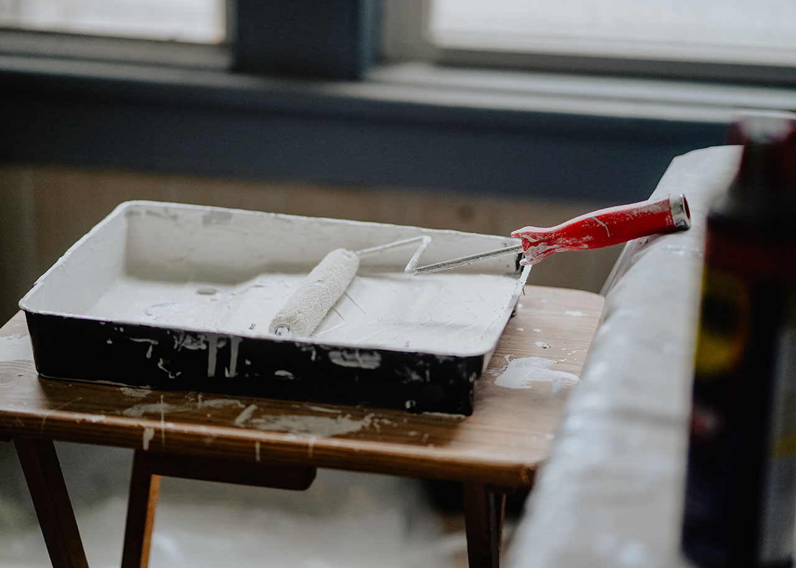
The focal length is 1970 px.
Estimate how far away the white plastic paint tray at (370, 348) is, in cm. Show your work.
Edge pixels: (35, 281), (502, 329)
Actual size ~ 32.4 cm
Size in pixels = sqrt((502 - 35)**2 + (329 - 281)**2) = 469 px
Depth = focal length * actual size / size in pixels = 1970 * 32.4 / 469 = 136.1 cm
